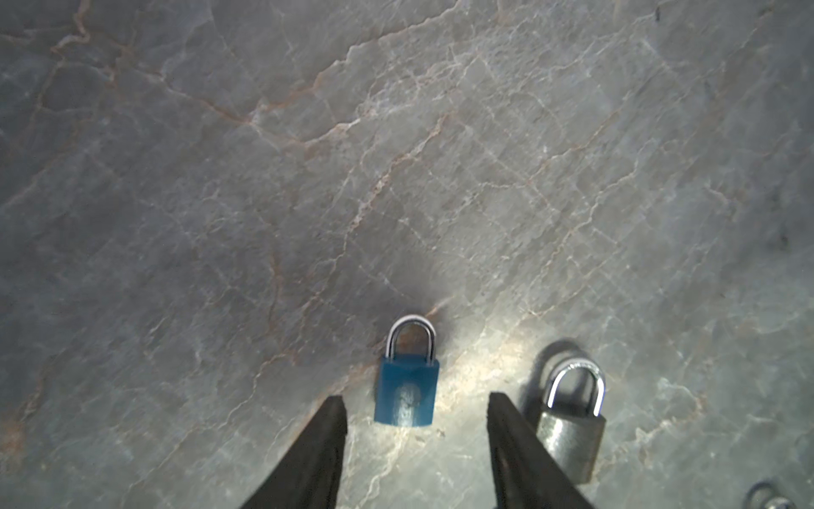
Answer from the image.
- The blue padlock @ x=408, y=375 width in millimeters?
- around 24 mm
- From the camera, how far is the blue padlock @ x=408, y=375 in millimeters?
- around 115 mm
